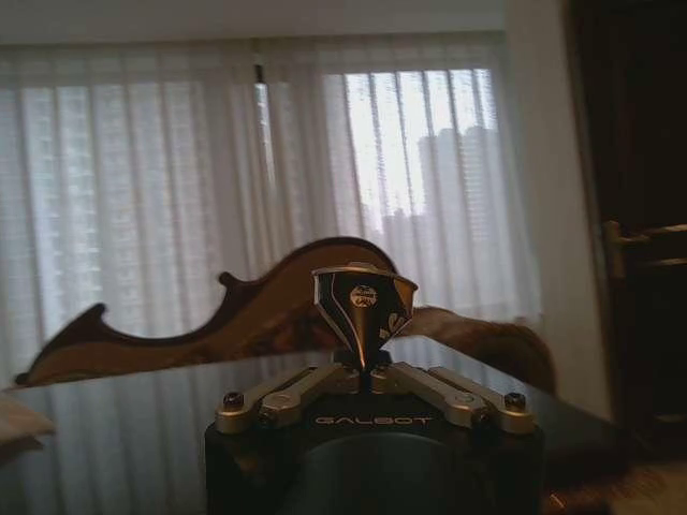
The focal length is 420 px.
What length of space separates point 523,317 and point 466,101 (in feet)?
4.76

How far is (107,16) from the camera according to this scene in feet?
6.57

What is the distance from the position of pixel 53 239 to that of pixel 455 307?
2379 mm

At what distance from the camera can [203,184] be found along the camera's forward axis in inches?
96.76

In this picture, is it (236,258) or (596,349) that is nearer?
(596,349)

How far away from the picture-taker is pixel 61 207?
233.6cm

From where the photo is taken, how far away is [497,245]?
2713mm

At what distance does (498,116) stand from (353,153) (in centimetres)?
101.4

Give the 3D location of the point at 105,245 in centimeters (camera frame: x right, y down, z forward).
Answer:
(-130.7, -8.6, 236.0)

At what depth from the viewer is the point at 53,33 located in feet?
6.92

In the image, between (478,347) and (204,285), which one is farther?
(204,285)

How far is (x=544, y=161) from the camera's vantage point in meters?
2.03

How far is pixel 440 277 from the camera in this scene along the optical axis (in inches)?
104.27

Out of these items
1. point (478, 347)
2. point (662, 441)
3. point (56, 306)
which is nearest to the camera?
point (478, 347)

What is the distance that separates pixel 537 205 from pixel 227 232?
170.0 centimetres

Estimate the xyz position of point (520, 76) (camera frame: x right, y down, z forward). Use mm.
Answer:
(936, -943, 2137)

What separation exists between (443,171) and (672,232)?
4.252ft

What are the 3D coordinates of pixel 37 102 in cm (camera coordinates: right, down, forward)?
(-168.6, -88.8, 234.2)

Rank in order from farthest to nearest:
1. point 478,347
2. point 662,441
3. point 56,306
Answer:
point 56,306, point 662,441, point 478,347

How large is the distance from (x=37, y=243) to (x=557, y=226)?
107.70 inches

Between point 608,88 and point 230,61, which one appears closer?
point 608,88

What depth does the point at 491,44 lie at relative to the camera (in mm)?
2773

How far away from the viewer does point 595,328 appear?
72.08 inches
